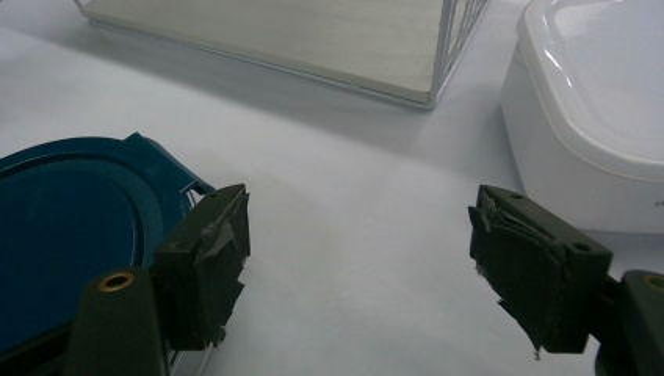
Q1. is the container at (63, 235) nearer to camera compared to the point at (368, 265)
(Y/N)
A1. Y

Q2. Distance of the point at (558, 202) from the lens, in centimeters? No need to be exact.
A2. roughly 17 cm

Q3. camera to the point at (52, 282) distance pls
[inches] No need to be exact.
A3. roughly 5 in

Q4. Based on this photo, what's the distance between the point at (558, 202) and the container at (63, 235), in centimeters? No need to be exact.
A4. roughly 23 cm

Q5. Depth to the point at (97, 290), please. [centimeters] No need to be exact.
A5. roughly 6 cm

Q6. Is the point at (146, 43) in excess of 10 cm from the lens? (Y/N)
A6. Y

